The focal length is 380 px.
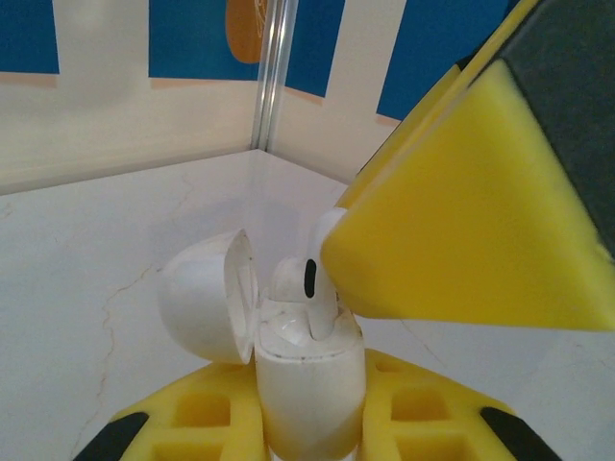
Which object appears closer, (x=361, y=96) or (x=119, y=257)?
(x=119, y=257)

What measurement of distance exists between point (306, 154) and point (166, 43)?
32.7 centimetres

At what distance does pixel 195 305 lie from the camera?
6.0cm

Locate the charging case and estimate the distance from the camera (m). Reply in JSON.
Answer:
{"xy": [307, 383], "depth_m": 0.060}

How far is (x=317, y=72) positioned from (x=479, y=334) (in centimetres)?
55.9

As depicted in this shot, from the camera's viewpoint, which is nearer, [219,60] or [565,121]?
[565,121]

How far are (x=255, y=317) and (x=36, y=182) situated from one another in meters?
0.536

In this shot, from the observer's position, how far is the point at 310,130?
0.765 m

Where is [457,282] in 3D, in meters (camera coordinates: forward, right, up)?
(0.052, 0.021, -0.007)

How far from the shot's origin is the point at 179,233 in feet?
1.407

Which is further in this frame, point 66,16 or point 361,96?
point 361,96

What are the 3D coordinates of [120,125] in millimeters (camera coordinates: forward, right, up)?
(550, -275, 153)

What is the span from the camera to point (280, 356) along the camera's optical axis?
0.062 meters

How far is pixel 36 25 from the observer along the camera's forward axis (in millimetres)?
422

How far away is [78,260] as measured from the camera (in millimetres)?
352

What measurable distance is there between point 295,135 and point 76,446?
2.191 feet

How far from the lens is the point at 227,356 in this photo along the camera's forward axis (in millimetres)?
65

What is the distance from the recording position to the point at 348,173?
29.22 inches
